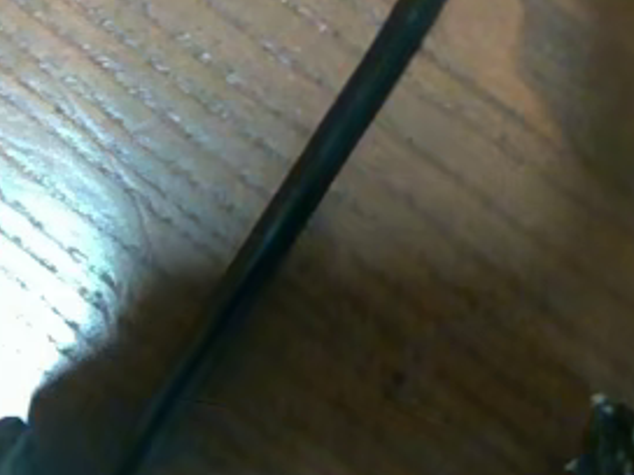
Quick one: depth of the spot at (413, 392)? 9.8 cm
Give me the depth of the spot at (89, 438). 9.8 cm
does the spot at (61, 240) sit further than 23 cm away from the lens No
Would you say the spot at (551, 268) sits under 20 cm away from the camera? Yes
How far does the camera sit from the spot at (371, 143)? 9.5 cm
